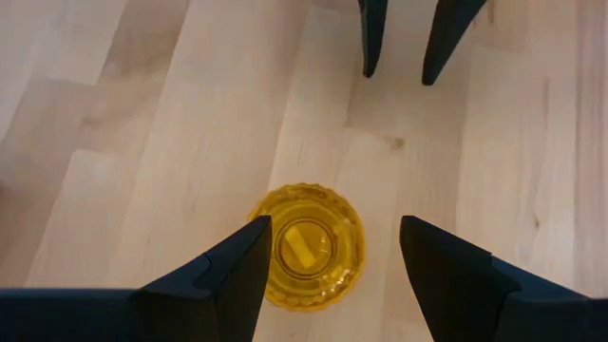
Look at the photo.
Query: From this vantage point, how far off is the spot at [235, 224]? No need to be exact. Spell it out.
Result: Two hundred sixteen millimetres.
Query: What's the depth to the spot at [332, 75]? No need to be exact. Spell it out.
Result: Two hundred forty-two millimetres.
Query: whether the spot at [484, 142] is farther from the viewer than the spot at [87, 277]
Result: Yep.
Query: Roughly how far is the spot at [332, 75] from the spot at [44, 32] in the actual scene? No need to be exact. Spell it out.
Result: Two hundred twenty millimetres.
Query: depth of the spot at [490, 102]
No need to be exact. Spell it out.
Result: Two hundred fifty millimetres.
